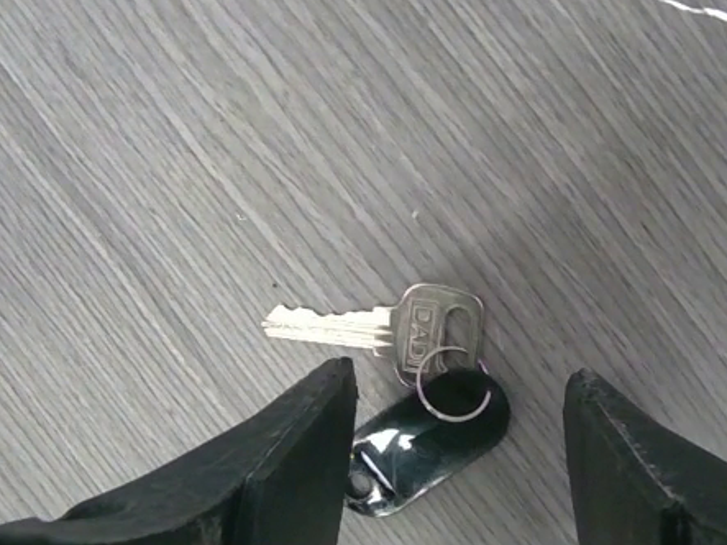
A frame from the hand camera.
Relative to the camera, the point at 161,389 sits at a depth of 19 cm.
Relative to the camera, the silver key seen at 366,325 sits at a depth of 17 cm.
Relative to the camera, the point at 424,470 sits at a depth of 17 cm.
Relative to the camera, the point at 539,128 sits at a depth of 16 cm.
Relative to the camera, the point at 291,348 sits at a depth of 18 cm.
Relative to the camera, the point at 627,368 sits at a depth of 16 cm.
